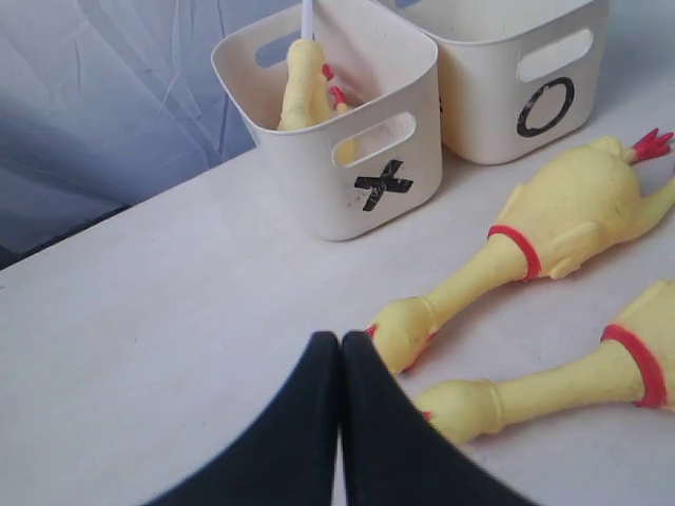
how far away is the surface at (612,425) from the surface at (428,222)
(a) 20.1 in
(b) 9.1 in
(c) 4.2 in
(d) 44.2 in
b
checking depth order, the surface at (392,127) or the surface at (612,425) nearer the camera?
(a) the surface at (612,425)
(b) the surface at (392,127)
a
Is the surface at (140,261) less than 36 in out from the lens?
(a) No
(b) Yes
b
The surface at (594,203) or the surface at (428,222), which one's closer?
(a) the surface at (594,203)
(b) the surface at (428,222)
a
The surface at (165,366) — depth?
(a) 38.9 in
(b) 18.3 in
b
